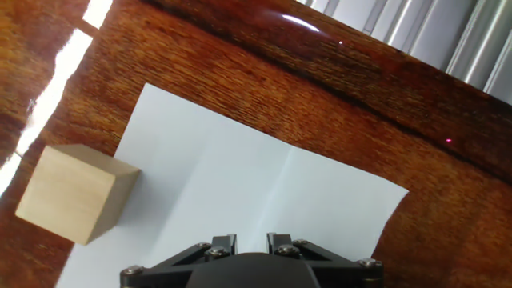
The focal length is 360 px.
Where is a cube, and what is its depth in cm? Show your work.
Position in the image: (82, 181)
Edges: (33, 173), (120, 211)
Span in the image = sqrt((120 - 33)^2 + (211 - 173)^2) = 95 px
Physical span ≈ 7.7 cm
Depth = focal length * physical span / span in the image = 360 * 7.7 / 95 = 29.2 cm
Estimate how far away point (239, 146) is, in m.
0.34
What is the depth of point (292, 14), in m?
0.34
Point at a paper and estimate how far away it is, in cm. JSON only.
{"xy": [228, 181], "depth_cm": 33.6}
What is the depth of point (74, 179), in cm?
27.6
